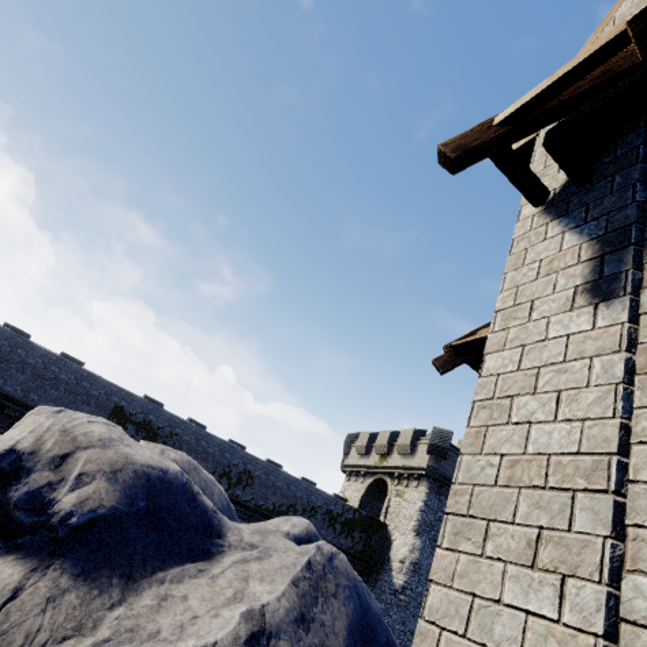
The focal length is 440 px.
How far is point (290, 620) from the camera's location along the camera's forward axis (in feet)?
9.74

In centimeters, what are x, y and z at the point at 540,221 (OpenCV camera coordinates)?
(167, -77, 338)

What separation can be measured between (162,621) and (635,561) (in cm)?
251

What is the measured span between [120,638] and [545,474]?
7.92 feet

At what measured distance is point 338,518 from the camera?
26161 millimetres

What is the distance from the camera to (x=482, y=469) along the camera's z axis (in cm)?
244

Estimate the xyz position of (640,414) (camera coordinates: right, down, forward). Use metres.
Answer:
(1.48, 0.43, 1.96)

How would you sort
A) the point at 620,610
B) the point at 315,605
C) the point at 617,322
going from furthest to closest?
the point at 315,605 > the point at 617,322 > the point at 620,610

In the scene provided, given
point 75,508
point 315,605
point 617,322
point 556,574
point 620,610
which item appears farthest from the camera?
point 315,605

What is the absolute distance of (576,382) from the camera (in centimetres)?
228

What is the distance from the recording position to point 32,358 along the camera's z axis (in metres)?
20.3

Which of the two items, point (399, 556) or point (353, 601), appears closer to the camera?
point (353, 601)

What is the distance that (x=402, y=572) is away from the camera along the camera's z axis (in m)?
24.4

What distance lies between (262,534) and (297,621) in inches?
65.6

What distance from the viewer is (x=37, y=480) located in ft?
9.42

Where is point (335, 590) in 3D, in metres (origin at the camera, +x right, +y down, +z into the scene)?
(0.11, 2.38, 3.69)

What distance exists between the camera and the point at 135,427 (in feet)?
71.4

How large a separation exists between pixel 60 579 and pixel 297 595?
165cm

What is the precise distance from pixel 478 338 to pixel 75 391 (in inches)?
791

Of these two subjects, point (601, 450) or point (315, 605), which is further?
point (315, 605)

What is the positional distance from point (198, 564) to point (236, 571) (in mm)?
299

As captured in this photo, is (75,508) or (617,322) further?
(75,508)

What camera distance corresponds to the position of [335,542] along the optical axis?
25.6m
